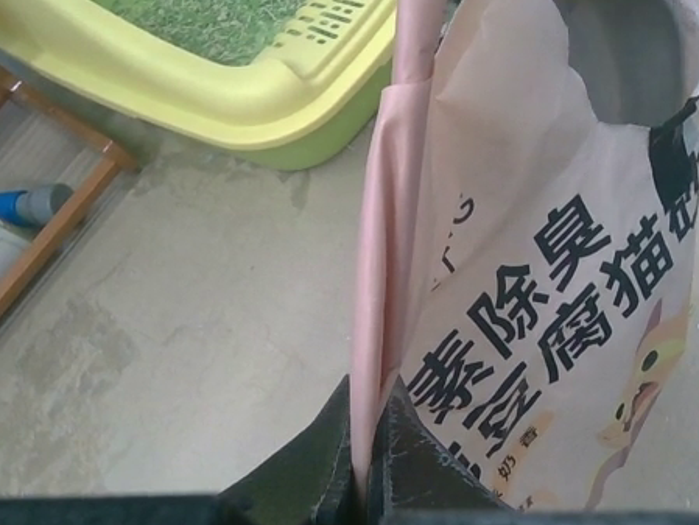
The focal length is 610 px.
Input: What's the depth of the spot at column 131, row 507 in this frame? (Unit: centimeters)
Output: 3.6 cm
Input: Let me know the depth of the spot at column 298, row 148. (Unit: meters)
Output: 0.404 m
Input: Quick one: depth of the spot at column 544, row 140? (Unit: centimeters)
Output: 15.1 cm
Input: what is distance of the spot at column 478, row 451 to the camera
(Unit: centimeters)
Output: 17.1 cm
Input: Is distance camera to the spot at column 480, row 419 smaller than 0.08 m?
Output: no
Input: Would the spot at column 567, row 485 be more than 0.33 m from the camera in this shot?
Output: no
